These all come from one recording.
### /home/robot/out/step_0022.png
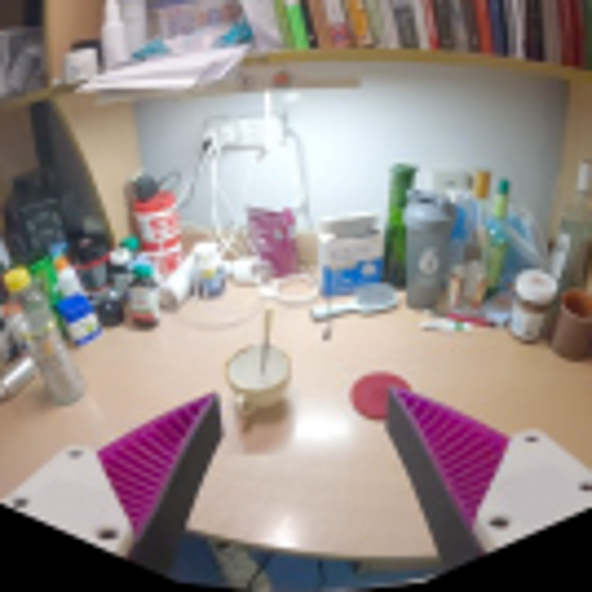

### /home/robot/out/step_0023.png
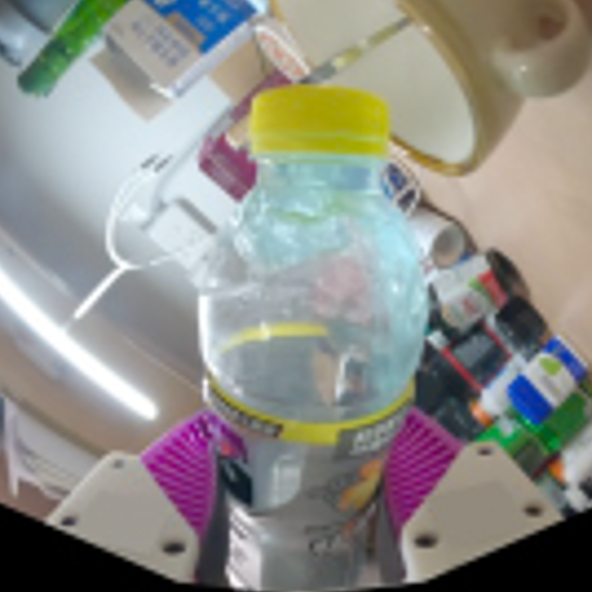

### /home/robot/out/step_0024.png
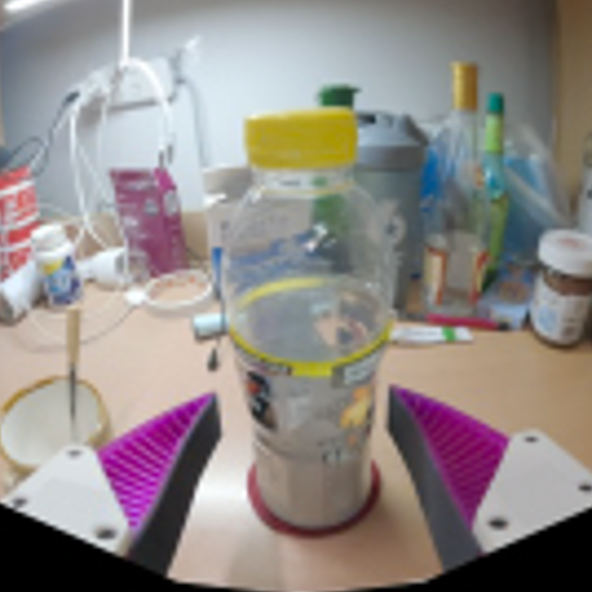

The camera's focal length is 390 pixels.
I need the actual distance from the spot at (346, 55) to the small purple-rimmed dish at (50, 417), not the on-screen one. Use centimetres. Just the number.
64.8

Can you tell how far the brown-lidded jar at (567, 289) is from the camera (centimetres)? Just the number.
32.3

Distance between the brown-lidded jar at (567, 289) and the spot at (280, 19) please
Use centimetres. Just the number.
58.6

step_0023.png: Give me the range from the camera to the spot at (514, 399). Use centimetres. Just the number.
36.2

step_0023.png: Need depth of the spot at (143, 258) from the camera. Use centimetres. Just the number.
65.7

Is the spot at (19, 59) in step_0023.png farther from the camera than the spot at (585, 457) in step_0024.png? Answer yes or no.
yes

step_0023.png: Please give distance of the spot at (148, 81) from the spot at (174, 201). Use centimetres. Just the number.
30.9

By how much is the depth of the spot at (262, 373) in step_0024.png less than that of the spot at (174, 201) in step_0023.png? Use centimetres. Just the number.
48.0

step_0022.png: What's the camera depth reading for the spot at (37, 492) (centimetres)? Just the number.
7.1

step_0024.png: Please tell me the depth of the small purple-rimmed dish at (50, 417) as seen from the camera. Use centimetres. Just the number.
24.7

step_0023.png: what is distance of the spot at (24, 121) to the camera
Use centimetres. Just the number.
49.2

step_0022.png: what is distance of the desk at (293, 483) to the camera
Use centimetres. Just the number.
45.1

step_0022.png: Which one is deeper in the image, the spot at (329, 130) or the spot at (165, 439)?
spot at (329, 130)

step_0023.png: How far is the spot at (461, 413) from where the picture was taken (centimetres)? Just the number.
59.4

